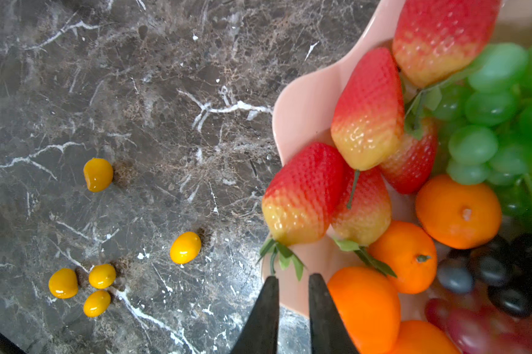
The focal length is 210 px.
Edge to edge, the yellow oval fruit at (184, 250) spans 0.036 m.
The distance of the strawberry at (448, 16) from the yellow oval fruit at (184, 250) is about 0.250 m.
